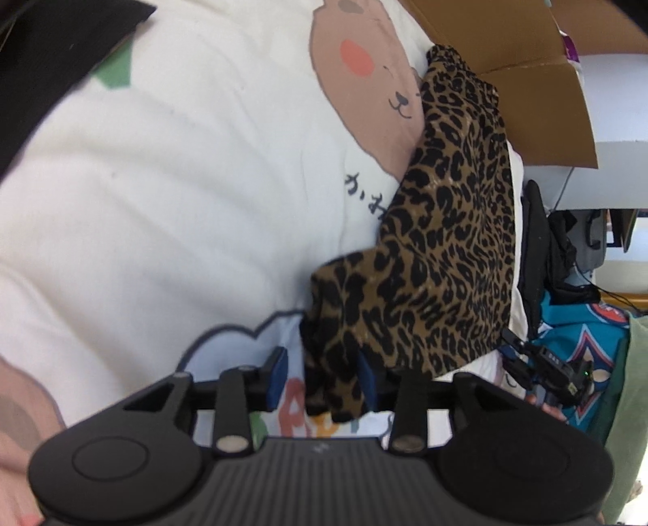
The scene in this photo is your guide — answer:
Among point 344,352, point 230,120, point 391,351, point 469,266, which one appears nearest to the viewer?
point 230,120

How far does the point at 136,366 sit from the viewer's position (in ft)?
0.35

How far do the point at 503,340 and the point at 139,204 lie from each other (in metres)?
0.43

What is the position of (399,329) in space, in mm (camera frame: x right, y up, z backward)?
(53, -35, -206)

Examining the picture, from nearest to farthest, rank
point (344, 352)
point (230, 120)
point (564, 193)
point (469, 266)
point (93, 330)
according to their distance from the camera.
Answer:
point (93, 330) → point (230, 120) → point (344, 352) → point (469, 266) → point (564, 193)

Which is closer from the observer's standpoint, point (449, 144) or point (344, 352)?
point (344, 352)

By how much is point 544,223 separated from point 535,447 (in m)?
0.67

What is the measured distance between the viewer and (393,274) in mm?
190

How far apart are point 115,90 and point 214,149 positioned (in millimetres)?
62

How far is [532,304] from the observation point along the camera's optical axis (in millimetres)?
471

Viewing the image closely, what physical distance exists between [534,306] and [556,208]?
240mm

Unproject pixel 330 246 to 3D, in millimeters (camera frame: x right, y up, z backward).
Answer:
(4, 20, -177)

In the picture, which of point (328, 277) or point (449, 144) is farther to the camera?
point (449, 144)

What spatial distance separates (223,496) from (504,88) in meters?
0.62

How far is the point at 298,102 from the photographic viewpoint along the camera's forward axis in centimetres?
15.8

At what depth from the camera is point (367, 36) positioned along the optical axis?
20.3 cm

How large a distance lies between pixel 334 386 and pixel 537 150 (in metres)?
0.61

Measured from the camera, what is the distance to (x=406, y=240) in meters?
0.21

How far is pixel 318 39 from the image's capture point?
0.17m

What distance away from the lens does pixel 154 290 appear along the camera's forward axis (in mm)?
112

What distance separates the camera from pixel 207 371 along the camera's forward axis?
0.13m

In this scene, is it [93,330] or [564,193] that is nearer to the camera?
[93,330]

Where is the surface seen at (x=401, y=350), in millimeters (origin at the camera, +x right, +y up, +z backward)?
(56, -50, -206)
